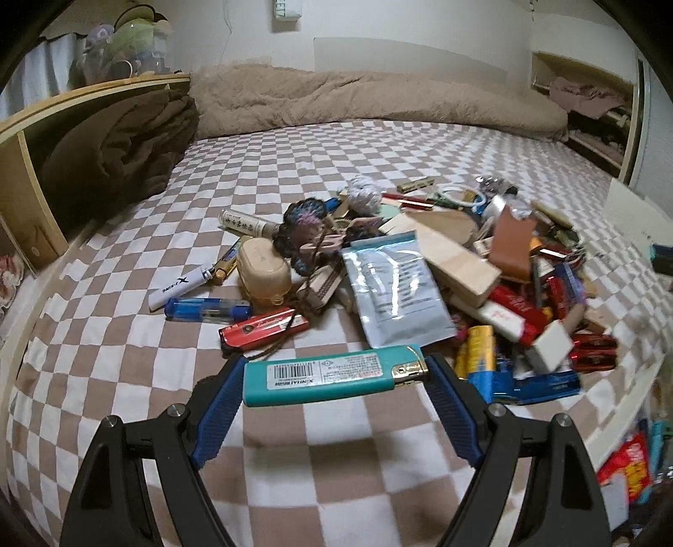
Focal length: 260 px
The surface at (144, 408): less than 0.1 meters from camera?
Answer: Nope
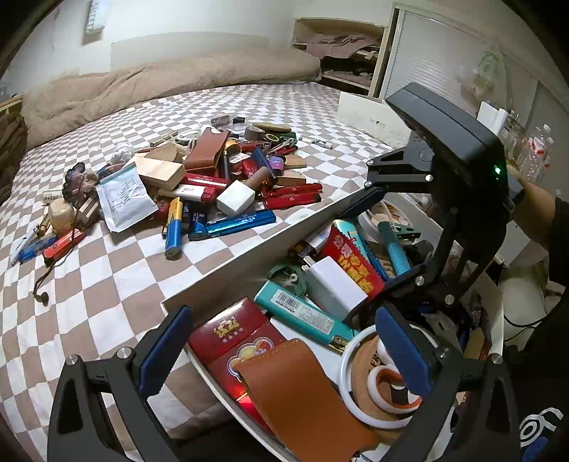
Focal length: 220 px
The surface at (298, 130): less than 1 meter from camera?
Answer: Yep
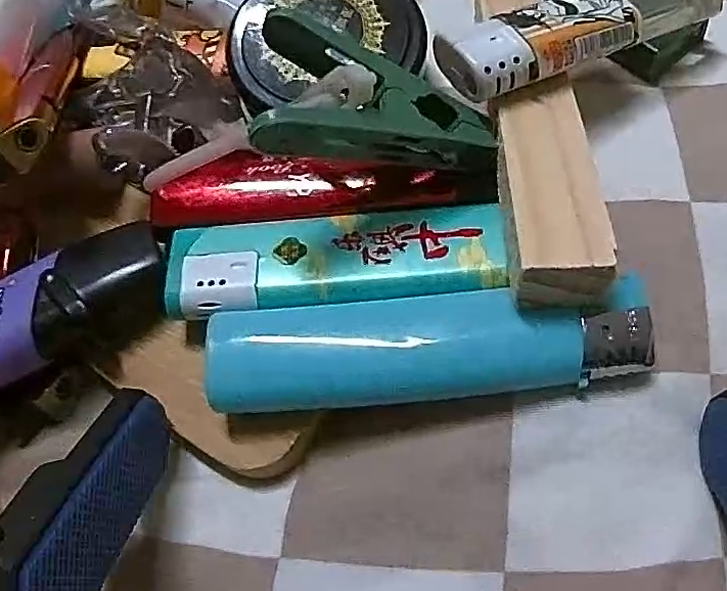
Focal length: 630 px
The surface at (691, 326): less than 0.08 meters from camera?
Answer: Nope
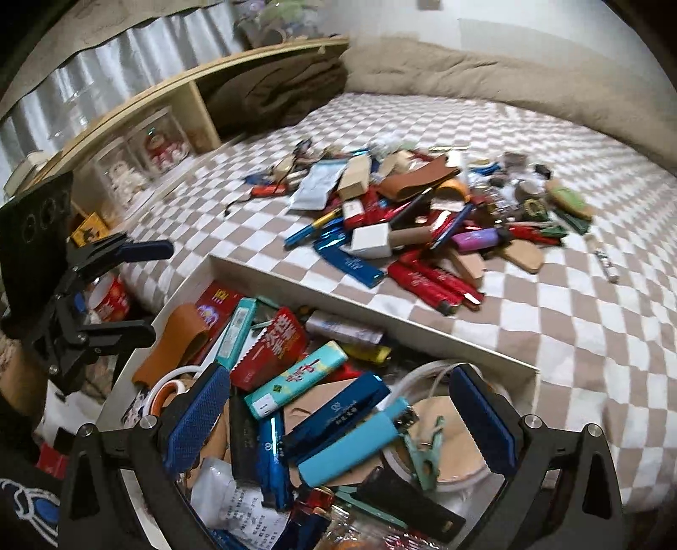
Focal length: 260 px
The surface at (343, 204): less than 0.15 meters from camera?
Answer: Nope
